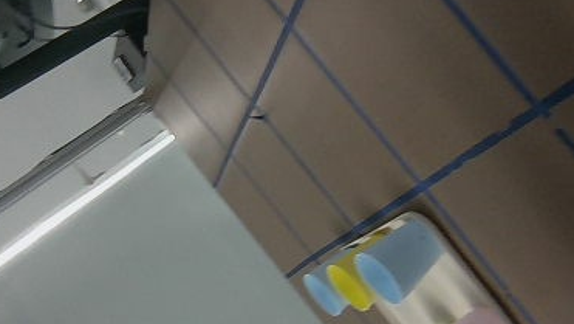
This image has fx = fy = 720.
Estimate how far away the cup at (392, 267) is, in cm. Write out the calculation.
Actual size ≈ 9.9 cm
Opposite edges: (368, 285), (437, 237)
Size in the image = √((437 - 368)² + (285 - 237)²) = 84 px
Depth = focal length × actual size / size in the image = 720 × 9.9 / 84 = 84.9 cm
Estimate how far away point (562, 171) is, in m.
0.61
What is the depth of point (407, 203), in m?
0.86
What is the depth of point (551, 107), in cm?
57.3
